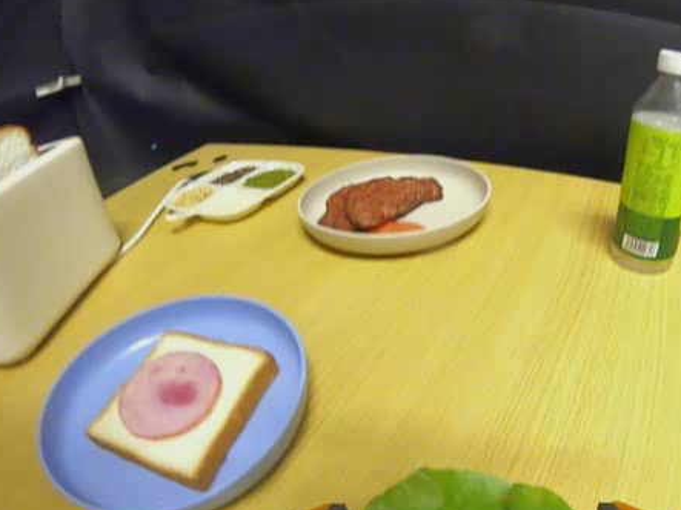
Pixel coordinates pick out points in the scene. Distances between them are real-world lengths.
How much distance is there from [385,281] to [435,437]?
0.591ft

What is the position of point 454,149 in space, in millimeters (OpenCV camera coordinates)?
(157, -178, 706)

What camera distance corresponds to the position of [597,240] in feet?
1.41

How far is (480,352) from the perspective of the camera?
325mm

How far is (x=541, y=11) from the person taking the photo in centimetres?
52.8

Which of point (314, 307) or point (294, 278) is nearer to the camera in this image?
point (314, 307)

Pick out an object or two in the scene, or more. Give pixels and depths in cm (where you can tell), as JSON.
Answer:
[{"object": "blue plate", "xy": [102, 483], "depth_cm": 26.4}, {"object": "toaster", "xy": [17, 258]}]

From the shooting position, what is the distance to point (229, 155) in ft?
2.73

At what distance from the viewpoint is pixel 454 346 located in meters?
0.34

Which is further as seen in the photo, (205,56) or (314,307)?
(205,56)

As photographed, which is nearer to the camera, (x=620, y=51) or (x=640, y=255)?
(x=640, y=255)

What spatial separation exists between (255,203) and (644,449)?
493 mm

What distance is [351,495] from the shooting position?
0.794ft

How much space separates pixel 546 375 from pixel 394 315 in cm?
12.8

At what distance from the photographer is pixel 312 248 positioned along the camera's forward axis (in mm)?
495

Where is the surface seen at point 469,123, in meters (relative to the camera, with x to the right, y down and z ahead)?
(0.169, -0.215, 0.671)

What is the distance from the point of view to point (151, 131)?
40.96 inches

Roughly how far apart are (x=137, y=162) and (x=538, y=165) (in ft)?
2.90
